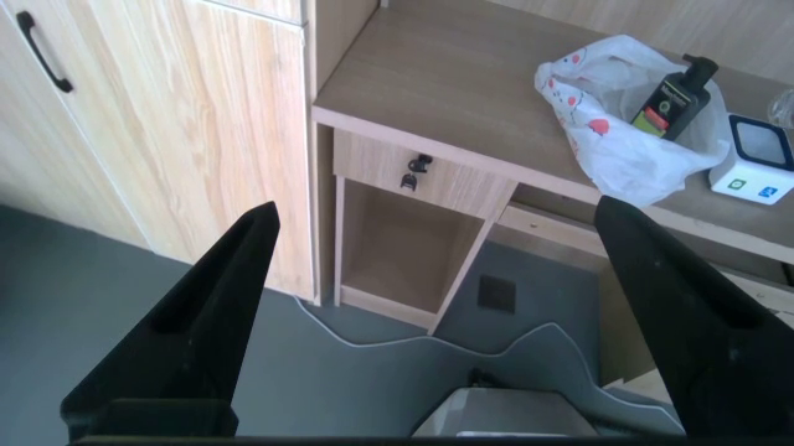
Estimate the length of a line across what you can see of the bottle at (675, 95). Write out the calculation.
Physical size ≈ 6.7 cm
Opposite edges: (661, 83), (697, 114)
Size in pixels = sqrt((697 - 661)^2 + (114 - 83)^2) = 48 px
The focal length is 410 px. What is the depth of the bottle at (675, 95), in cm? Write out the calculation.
Depth = focal length * physical size / size in pixels = 410 * 6.7 / 48 = 57.2 cm
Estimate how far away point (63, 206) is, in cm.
98.8
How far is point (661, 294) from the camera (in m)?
0.099
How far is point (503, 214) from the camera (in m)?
0.674
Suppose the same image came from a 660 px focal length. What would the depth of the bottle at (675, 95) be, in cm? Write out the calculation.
Depth = focal length * physical size / size in pixels = 660 * 6.7 / 48 = 92.1 cm
